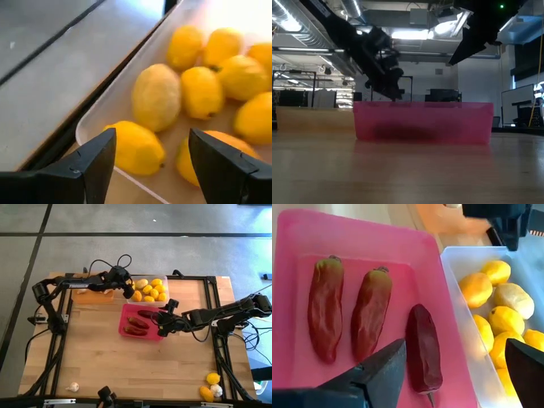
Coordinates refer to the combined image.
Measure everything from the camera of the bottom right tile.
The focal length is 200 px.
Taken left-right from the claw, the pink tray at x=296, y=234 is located 0.177m to the left.
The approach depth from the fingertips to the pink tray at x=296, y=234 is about 0.156m.
